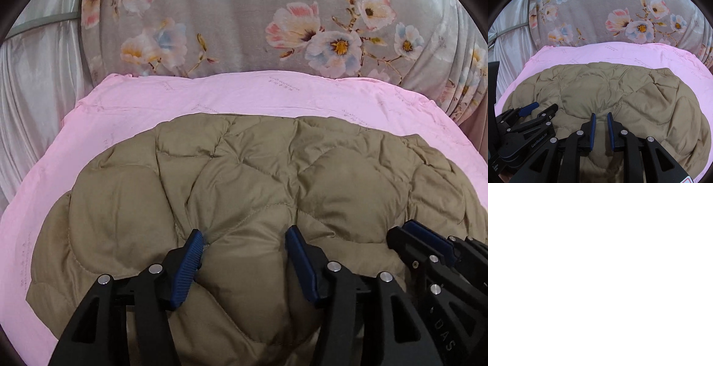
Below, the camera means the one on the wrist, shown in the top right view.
0.24 metres: is the grey floral blanket seen at <600, 24> farther than that from the camera? (yes/no)
Answer: Yes
Please estimate how far the surface at <599, 162> lies from the grey floral blanket seen at <600, 24>. (Unit: metres) A rough figure will do.
Answer: 0.69 metres
depth from camera for the surface at <637, 26>
(Unit: metres) A rough figure will do.
Answer: 0.43 metres
How much further from the lens than the surface at <558, 72> is the surface at <593, 19>? (Unit: metres) A rough figure will do.
Answer: 0.21 metres
